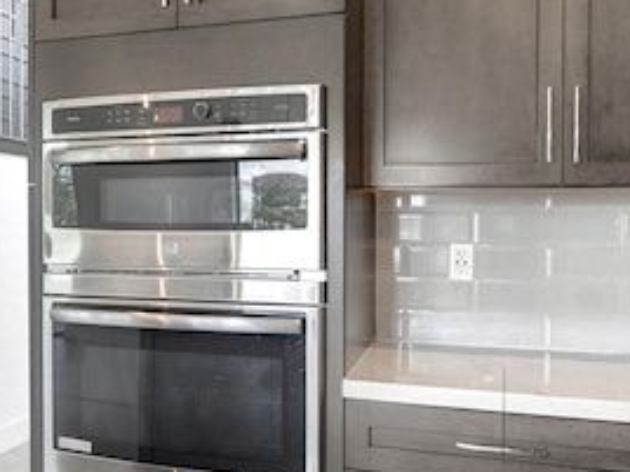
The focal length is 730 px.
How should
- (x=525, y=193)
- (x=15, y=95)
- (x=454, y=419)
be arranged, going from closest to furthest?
(x=454, y=419) → (x=525, y=193) → (x=15, y=95)

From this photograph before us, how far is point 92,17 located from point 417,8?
0.89 metres

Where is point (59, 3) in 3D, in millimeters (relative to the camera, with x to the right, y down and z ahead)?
(-727, -662, 2006)

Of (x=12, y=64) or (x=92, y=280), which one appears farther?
(x=12, y=64)

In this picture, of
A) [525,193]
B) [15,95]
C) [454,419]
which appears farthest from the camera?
[15,95]

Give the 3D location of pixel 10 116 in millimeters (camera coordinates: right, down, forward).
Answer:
(-1816, -715, 4215)

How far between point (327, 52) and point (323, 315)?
2.12 ft

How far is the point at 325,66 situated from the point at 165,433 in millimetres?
1027

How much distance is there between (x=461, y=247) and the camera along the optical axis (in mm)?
2274

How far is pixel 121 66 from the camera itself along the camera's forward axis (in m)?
1.95

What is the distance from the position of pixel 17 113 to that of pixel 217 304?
3030mm

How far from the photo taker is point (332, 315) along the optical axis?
1.80 metres

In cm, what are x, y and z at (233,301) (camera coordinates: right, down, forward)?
(-21, 16, 184)

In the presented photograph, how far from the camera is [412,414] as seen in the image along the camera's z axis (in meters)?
1.78

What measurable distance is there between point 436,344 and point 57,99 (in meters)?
1.34

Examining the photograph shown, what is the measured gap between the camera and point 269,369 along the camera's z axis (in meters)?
1.83

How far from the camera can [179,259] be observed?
6.15 ft

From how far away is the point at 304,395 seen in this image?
1.81 metres

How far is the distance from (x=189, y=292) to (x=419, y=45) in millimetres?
885

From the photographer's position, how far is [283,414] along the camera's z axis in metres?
1.83

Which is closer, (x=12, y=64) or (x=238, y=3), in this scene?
(x=238, y=3)

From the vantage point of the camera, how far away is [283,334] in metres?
1.81
